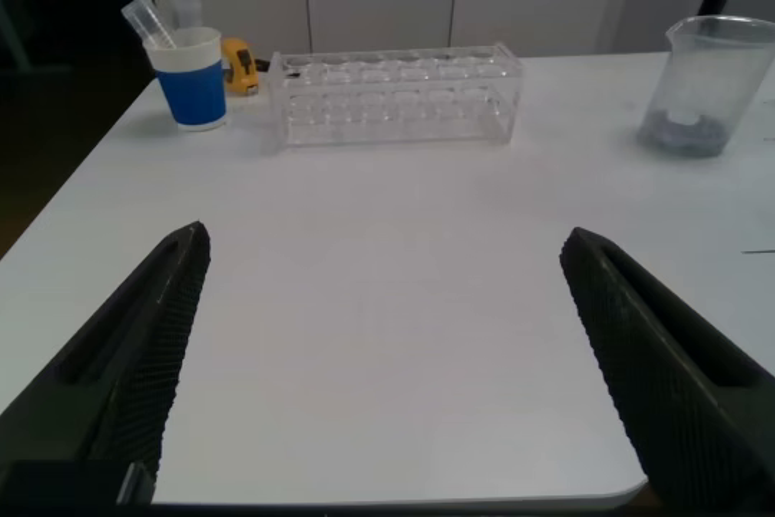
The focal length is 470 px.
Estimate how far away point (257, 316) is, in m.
0.30
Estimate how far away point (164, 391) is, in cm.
8.9
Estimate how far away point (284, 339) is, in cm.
28.7
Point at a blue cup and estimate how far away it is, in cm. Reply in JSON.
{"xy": [185, 65], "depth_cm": 46.2}
